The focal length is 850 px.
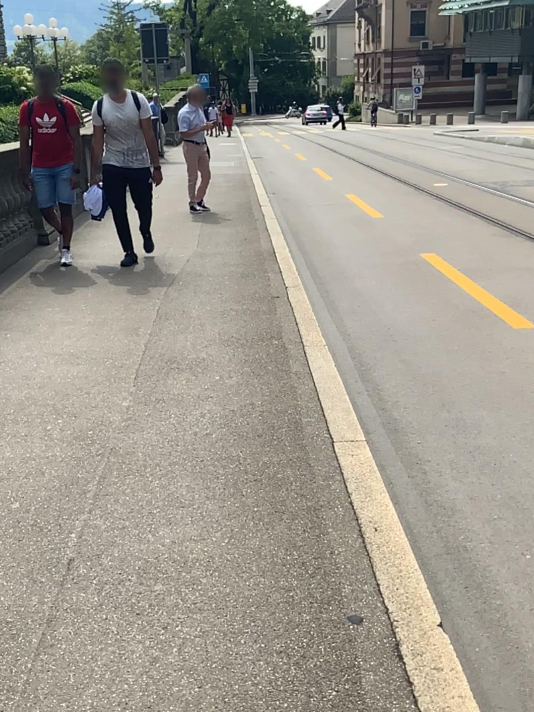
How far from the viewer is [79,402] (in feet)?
13.8

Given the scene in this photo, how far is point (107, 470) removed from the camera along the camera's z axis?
3.45m

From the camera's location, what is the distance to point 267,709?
82.2 inches

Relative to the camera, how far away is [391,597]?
8.43 ft

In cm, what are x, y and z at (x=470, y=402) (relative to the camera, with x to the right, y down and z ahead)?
(106, 24, 445)

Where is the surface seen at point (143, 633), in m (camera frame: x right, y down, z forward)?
(-0.35, 0.79, 2.39)

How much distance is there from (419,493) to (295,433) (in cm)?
66

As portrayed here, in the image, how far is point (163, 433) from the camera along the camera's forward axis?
3823 mm

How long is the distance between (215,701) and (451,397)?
2.72m

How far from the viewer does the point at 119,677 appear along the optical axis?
7.22 ft

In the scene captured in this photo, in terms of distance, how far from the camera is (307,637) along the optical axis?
238 centimetres

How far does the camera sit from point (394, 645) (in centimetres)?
235

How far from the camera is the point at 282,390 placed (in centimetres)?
448

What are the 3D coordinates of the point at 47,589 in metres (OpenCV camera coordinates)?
(-0.68, 0.72, 2.59)
